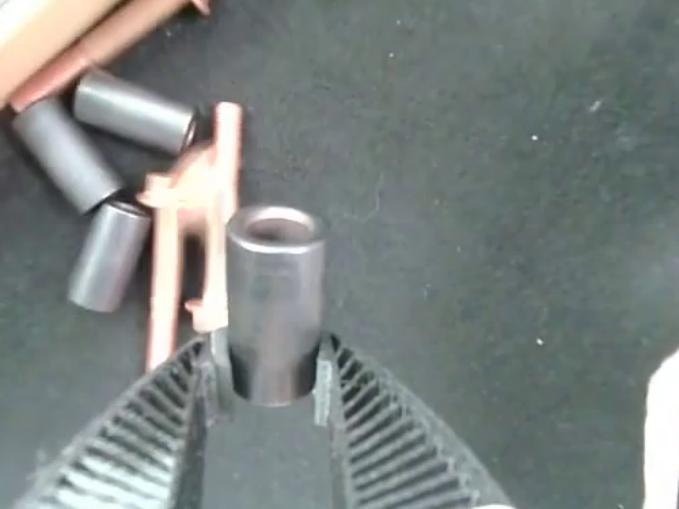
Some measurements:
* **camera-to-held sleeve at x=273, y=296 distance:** 11.4 cm
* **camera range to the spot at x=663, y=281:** 22.1 cm
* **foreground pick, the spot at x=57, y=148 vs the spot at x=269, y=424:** the spot at x=57, y=148
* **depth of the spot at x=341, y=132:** 20.5 cm
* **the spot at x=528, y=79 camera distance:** 20.7 cm
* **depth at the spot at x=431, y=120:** 20.7 cm
